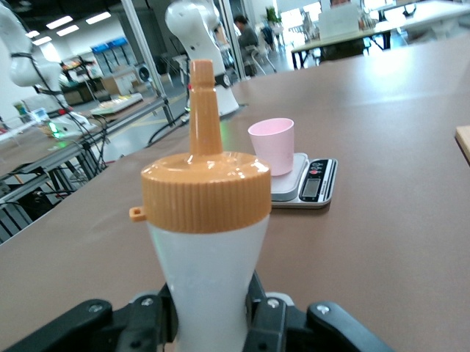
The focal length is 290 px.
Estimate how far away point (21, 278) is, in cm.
48.5
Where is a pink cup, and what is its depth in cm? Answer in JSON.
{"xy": [272, 135], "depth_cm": 44.7}
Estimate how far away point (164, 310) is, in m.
0.13
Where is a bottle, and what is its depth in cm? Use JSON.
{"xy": [206, 208], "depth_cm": 9.6}
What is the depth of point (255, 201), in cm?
10.3
